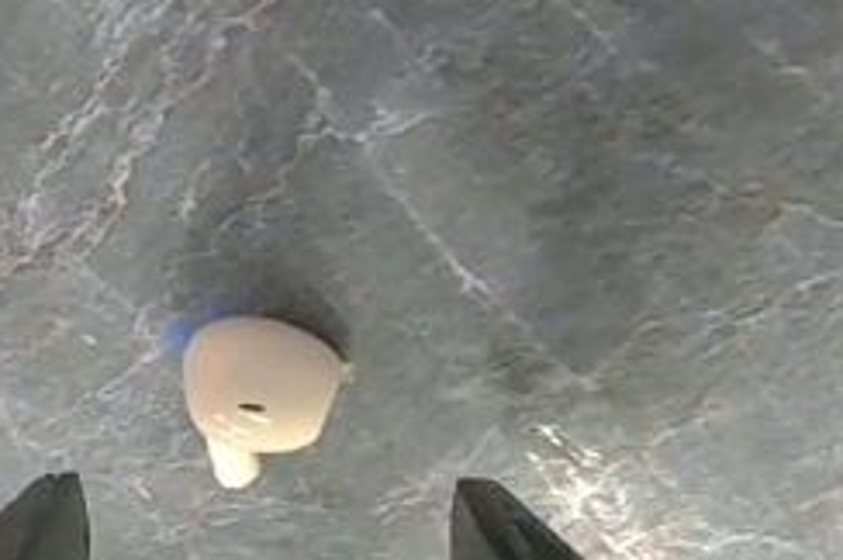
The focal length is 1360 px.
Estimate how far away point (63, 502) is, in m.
0.13
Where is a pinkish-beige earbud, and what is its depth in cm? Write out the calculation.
Position in the image: (260, 375)
Endpoints: (216, 323), (298, 447)
Size in pixels = √((298 − 216)² + (447 − 323)²) = 149 px
Real size ≈ 1.7 cm
Depth = focal length × real size ÷ size in pixels = 1360 × 1.7 ÷ 149 = 15.5 cm
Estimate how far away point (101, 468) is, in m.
0.19
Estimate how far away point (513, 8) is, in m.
0.12
